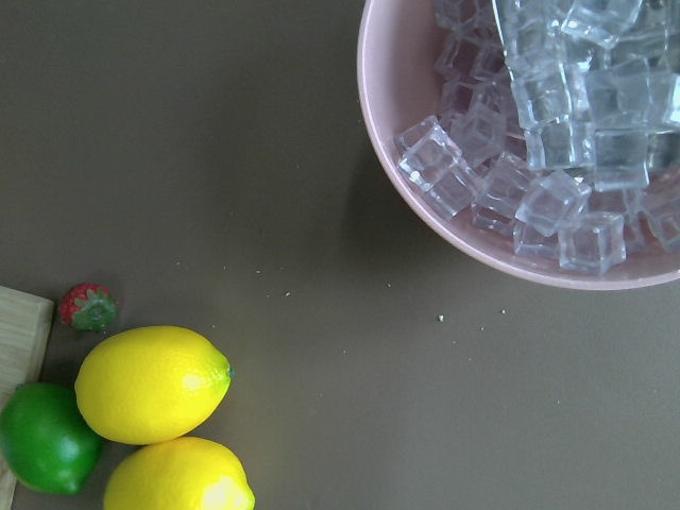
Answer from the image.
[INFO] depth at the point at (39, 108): 35 cm
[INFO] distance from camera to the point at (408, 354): 30 cm
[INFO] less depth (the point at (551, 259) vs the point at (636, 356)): the point at (551, 259)
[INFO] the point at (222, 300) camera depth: 32 cm
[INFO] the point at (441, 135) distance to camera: 24 cm
